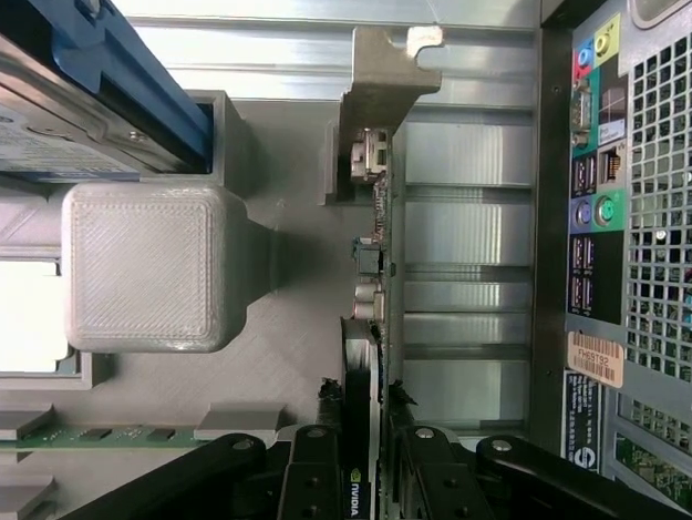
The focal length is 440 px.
Q1. Is the gpu at (361, 373) located more distant from the camera compared to the orange sticker at (595, 357)? Yes or no?
A1. no

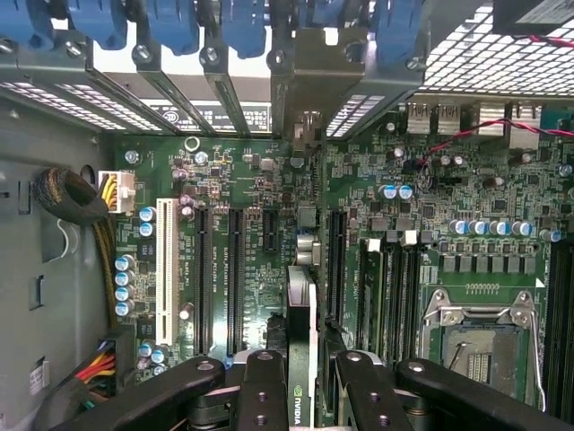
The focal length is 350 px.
Q2. Is pixel (146, 80) located more distant from the camera compared to the green motherboard at (260, 189)? Yes or no?
A2. no

